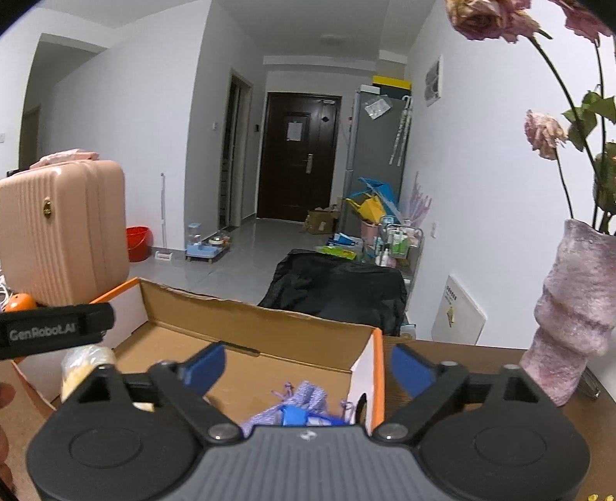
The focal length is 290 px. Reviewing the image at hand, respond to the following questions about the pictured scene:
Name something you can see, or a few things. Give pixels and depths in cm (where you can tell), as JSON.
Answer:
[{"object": "dark door", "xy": [299, 162], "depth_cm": 448.9}, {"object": "yellowish wrapped roll", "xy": [86, 365]}, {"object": "fuzzy mauve vase", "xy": [576, 309]}, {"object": "lilac knitted pouch", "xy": [305, 398], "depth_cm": 22.0}, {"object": "black bag", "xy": [336, 286], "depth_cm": 106.3}]

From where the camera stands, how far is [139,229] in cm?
257.5

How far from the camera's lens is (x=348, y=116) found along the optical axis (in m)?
4.182

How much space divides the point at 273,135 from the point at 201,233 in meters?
2.260

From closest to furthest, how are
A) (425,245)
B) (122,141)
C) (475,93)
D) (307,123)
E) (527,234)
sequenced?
1. (527,234)
2. (475,93)
3. (425,245)
4. (122,141)
5. (307,123)

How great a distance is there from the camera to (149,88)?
2.215m

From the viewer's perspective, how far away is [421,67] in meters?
2.068

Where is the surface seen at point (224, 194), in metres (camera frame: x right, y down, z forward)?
(-1.060, -0.729, 3.522)

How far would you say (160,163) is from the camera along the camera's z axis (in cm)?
243.4

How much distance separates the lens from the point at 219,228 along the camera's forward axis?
11.775 feet

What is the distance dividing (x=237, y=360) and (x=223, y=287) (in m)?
2.024

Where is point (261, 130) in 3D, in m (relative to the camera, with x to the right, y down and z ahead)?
(-0.748, -1.975, 4.390)

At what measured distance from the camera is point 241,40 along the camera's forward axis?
283.4cm

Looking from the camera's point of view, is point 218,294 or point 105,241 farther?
point 218,294

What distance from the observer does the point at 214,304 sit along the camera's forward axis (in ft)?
1.110

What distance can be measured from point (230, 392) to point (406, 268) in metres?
1.713

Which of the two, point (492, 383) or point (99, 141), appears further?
point (99, 141)

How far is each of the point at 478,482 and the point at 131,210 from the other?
10.521ft
